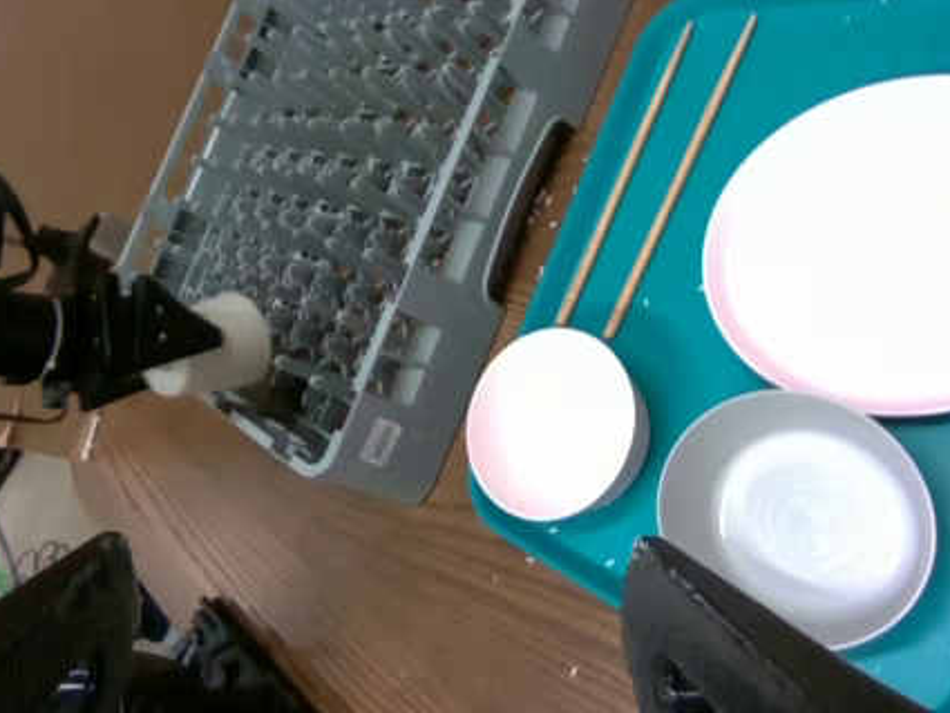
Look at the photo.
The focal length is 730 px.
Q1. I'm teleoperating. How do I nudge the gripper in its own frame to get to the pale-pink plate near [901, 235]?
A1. 0.278 m to the right / 0.053 m down / 0.294 m forward.

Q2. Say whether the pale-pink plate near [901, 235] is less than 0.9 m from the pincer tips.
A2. Yes.

